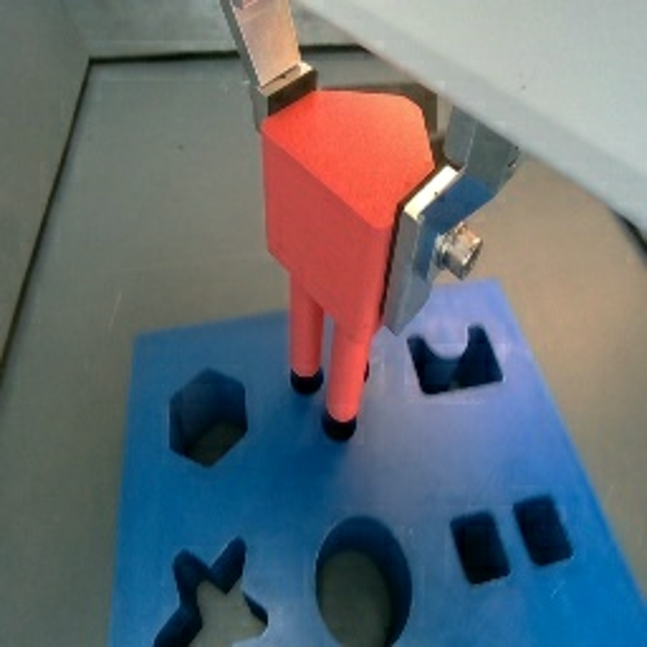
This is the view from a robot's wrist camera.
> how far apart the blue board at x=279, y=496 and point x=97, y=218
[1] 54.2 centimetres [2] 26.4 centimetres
2
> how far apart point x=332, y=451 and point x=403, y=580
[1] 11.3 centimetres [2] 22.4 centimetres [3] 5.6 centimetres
3
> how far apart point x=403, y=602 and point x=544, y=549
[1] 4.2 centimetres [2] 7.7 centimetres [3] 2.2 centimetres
2
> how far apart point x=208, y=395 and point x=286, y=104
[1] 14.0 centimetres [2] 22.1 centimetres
1
